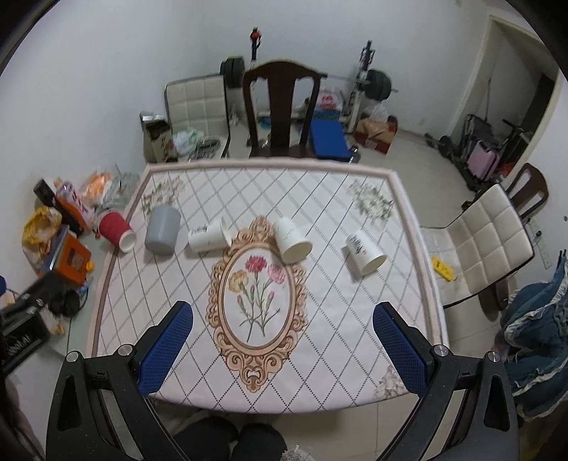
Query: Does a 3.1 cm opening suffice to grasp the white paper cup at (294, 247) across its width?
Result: No.
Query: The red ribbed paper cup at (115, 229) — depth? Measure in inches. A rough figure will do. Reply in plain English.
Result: The red ribbed paper cup at (115, 229) lies at roughly 18 in from the camera.
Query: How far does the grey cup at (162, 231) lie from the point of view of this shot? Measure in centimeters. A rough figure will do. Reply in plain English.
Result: The grey cup at (162, 231) appears at a camera distance of 45 cm.
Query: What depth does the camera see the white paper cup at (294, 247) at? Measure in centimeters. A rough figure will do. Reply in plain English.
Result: The estimated depth of the white paper cup at (294, 247) from the camera is 46 cm.
